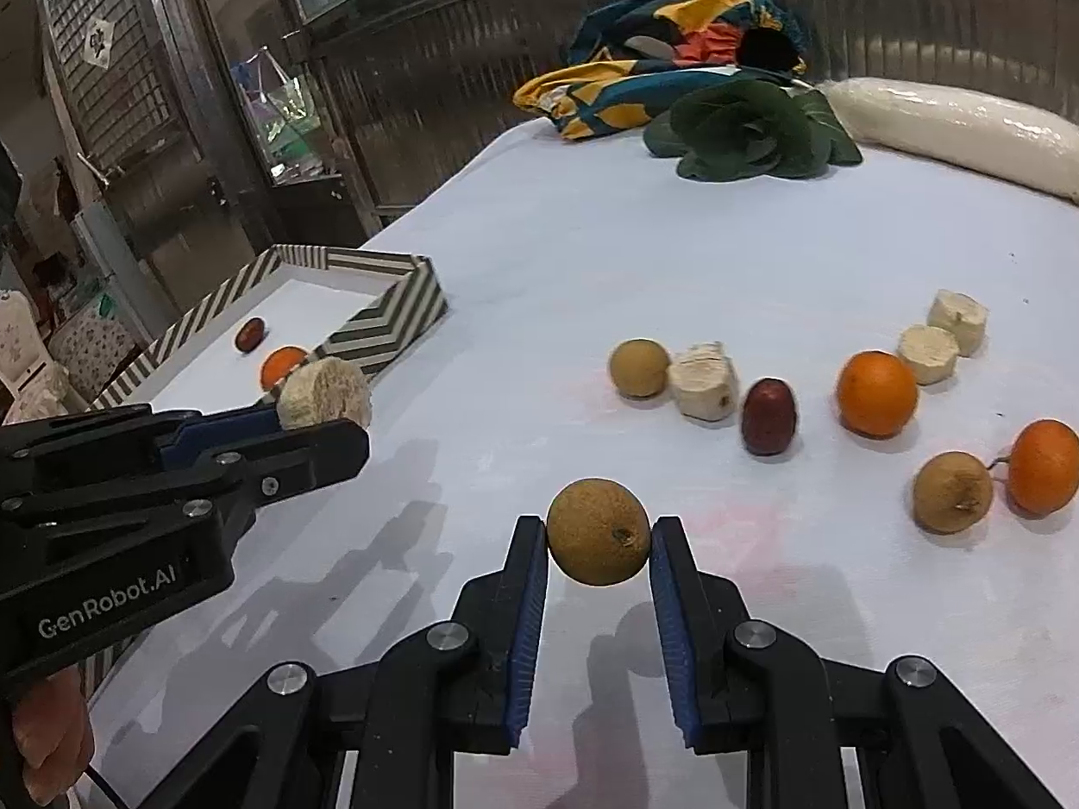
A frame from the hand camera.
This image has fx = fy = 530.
Carrying the colourful cloth @ x=629, y=73 to the striped box @ x=409, y=307 means a horizontal move to the left in the frame.
If the striped box @ x=409, y=307 were picked up and set down at the brown round fruit @ x=595, y=521, it would have traveled across the image to the right.
Toward the striped box @ x=409, y=307, the brown round fruit @ x=595, y=521 must move in the image in this vertical direction: up.
the depth move for the striped box @ x=409, y=307 to reach the brown round fruit @ x=595, y=521, relative to the camera, is closer
The depth of the brown round fruit @ x=595, y=521 relative to the colourful cloth @ x=629, y=73, from the camera's perspective: closer.
The way the colourful cloth @ x=629, y=73 must go, vertically in the frame, to land at the striped box @ x=409, y=307 is down.
